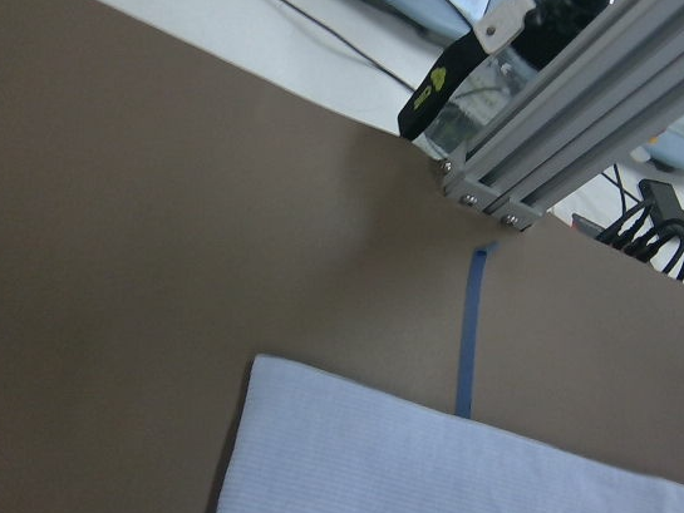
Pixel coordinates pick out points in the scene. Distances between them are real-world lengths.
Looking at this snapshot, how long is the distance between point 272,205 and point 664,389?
0.278 meters

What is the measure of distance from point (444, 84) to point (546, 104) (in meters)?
0.079

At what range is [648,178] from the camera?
619 mm

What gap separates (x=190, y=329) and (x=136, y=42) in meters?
0.163

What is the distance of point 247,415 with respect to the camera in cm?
26.2

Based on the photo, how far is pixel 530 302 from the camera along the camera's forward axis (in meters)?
0.357

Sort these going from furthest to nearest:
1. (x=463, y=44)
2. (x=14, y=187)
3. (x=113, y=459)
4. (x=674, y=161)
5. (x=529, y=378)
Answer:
1. (x=674, y=161)
2. (x=463, y=44)
3. (x=529, y=378)
4. (x=14, y=187)
5. (x=113, y=459)

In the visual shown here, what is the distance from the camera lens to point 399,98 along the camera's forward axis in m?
0.538

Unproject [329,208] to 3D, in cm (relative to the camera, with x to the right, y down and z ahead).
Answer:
(-0.7, -2.6, 32.4)

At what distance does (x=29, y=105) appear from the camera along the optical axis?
277mm

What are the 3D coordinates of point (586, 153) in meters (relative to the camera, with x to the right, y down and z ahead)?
(0.138, -0.058, 0.330)

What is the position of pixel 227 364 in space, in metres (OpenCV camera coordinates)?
(-0.052, 0.049, 0.267)

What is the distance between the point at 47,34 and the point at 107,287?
139mm

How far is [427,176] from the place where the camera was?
0.363 metres

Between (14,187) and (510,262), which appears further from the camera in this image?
(510,262)

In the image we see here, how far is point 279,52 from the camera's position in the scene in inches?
19.66

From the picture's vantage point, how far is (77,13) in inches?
12.16

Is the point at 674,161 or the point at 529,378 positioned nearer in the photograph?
the point at 529,378

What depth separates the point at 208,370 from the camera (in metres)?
0.263

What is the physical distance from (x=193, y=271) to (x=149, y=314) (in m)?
0.029

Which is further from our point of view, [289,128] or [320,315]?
[289,128]

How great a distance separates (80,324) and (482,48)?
270mm

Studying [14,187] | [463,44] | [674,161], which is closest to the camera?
[14,187]
